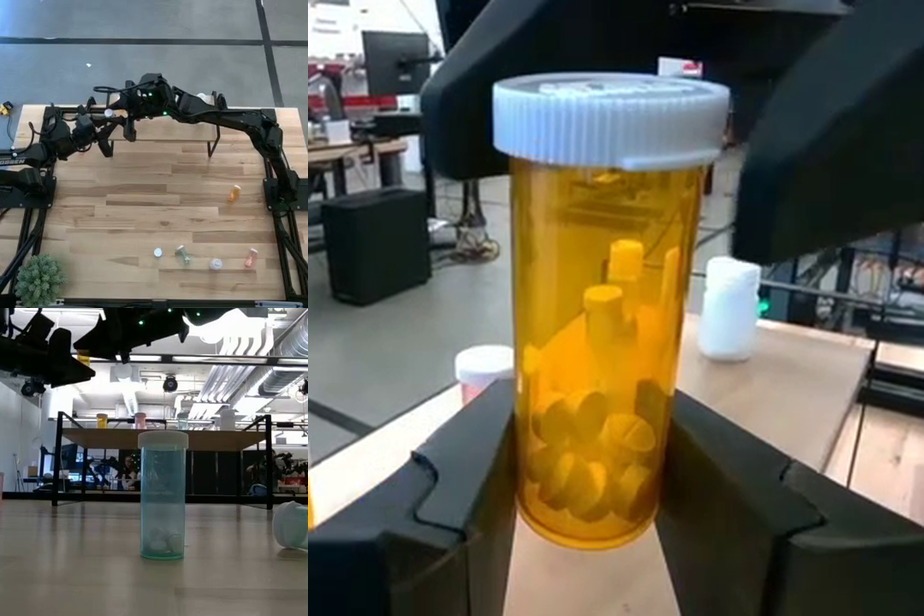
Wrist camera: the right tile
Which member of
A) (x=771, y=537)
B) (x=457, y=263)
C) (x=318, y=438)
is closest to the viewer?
(x=771, y=537)

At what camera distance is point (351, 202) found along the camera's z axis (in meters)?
3.081

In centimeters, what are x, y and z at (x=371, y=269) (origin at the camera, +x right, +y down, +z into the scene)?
(-132.3, -20.8, 313.8)

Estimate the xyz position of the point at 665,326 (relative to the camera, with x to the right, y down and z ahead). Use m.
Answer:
(0.006, 0.002, 0.083)

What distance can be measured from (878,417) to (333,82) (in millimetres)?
3608

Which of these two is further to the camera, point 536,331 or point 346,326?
point 346,326

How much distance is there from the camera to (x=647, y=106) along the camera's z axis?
2.62 inches

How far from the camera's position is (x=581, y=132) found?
0.067 m

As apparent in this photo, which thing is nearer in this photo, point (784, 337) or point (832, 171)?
point (832, 171)

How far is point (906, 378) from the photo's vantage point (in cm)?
68.2

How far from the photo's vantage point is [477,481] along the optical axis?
0.219 feet

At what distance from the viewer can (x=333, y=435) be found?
79.74 inches

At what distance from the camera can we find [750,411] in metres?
0.338

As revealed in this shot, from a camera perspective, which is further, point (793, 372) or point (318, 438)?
point (318, 438)

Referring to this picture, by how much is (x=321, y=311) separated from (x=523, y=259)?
3392mm

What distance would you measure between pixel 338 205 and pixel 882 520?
10.944 ft

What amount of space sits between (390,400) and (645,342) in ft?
7.846

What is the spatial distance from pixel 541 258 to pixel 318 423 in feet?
7.584

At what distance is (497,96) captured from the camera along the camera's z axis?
7.2 centimetres

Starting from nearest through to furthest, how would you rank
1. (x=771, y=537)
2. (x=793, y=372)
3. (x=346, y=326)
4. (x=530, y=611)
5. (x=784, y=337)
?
1. (x=771, y=537)
2. (x=530, y=611)
3. (x=793, y=372)
4. (x=784, y=337)
5. (x=346, y=326)

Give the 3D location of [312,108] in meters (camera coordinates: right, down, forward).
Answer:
(-1.797, -1.189, 3.386)

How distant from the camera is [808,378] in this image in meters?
0.380

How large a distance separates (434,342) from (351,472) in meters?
2.630
